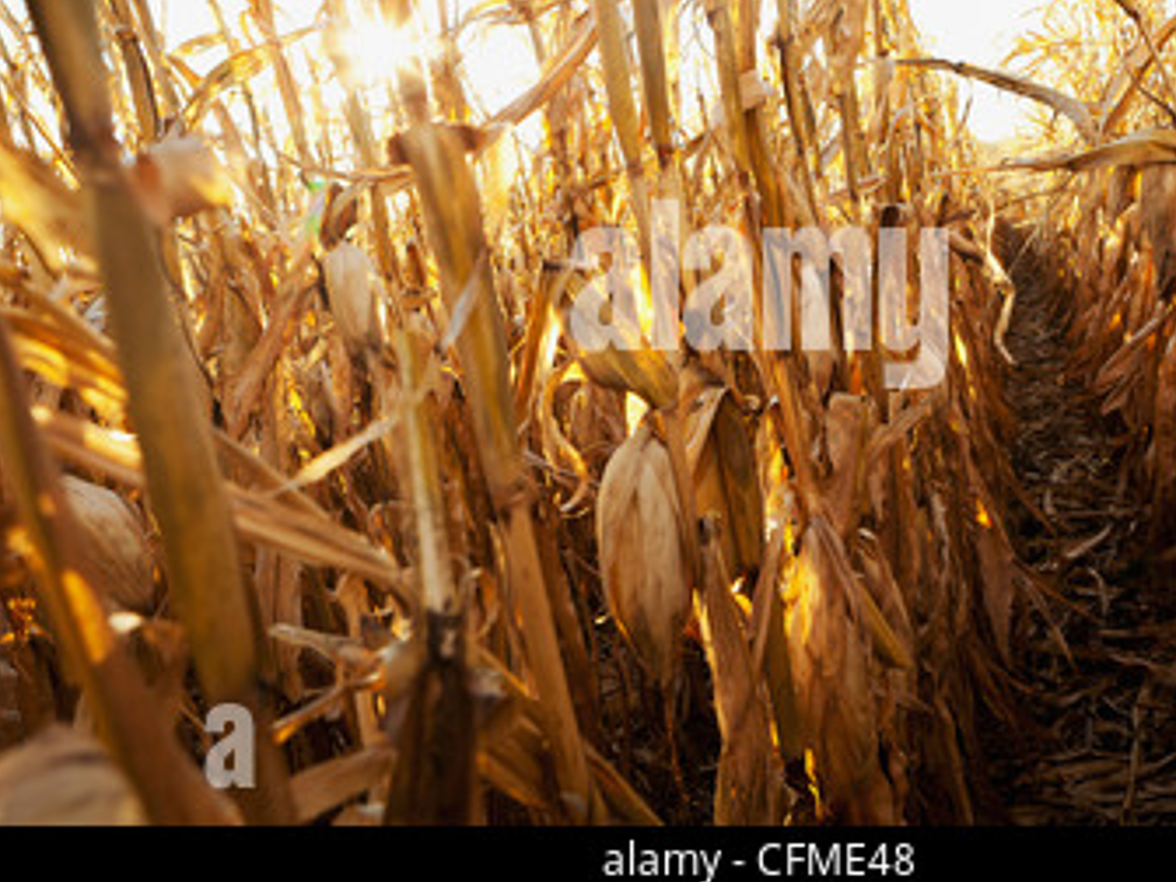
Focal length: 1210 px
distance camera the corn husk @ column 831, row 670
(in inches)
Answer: Roughly 40.3 in.
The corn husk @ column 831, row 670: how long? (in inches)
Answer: Somewhere around 9.4 in.
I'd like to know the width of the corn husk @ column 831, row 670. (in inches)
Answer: I'd put it at 2.6 in.
